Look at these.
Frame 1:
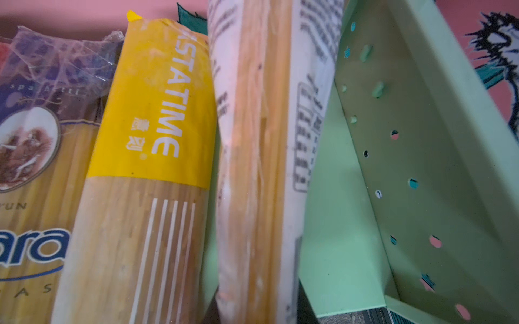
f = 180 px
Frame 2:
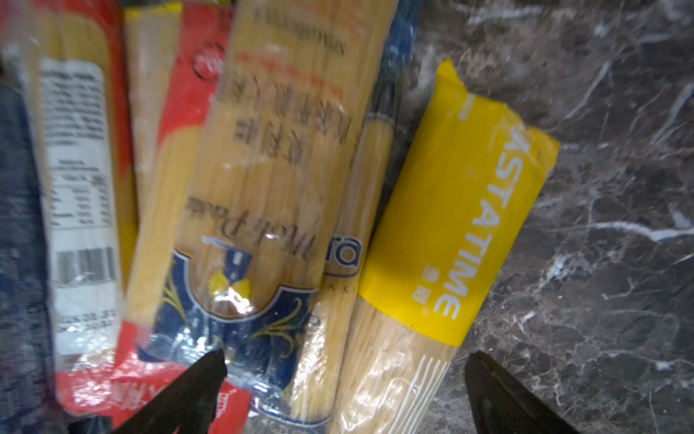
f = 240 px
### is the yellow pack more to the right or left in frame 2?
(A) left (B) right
B

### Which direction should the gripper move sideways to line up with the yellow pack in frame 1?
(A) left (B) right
A

